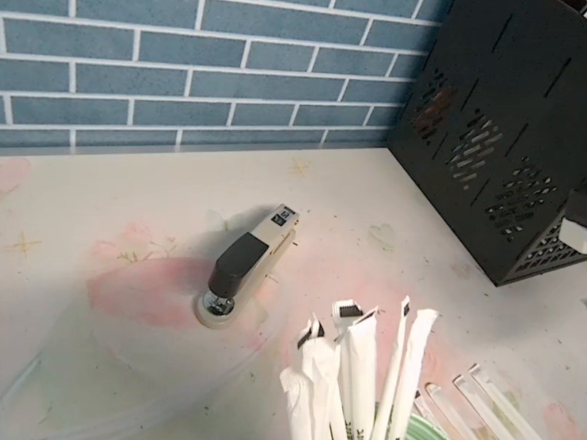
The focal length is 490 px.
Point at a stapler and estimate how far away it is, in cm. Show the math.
Position in the image: (247, 260)
Opposite edges: (202, 323), (287, 206)
Apparent size = √((287 − 202)² + (323 − 206)²) = 145 px
True size ≈ 13.5 cm
Depth = focal length × true size ÷ apparent size = 490 × 13.5 ÷ 145 = 45.6 cm
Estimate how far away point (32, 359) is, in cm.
37.4
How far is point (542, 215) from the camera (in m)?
0.511
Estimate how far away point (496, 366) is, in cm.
50.4
